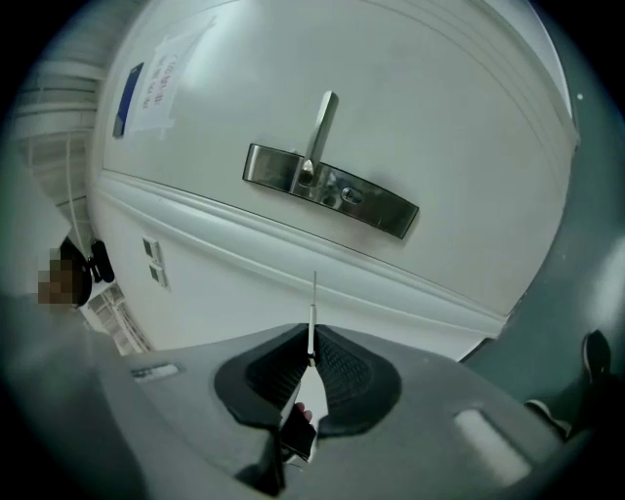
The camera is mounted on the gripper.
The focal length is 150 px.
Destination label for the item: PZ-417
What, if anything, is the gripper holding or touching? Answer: The gripper is holding a slender, pale object with a thin tip.
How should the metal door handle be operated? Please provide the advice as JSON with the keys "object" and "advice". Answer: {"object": "metal door handle", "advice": "Grip the lever firmly, turn it gently without forcing it, and then move the door slowly."}
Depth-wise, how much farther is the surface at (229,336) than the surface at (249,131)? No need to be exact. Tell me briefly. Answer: Roughly 25 centimeters.
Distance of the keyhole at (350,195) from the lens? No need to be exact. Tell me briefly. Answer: About 23 centimeters.
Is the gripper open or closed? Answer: Closed around an object
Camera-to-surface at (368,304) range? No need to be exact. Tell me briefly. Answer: Estimated at 30 centimeters.
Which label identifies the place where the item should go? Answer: PZ-417
